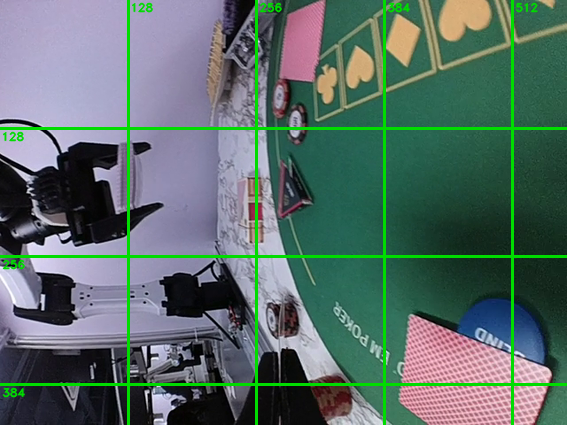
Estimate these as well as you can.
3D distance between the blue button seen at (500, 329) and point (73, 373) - 118.4cm
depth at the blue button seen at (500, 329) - 9.9cm
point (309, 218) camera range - 27.7cm
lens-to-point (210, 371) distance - 131.4cm
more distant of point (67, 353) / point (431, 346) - Point (67, 353)
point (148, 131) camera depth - 70.2cm
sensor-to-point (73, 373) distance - 79.5cm
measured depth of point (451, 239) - 13.0cm
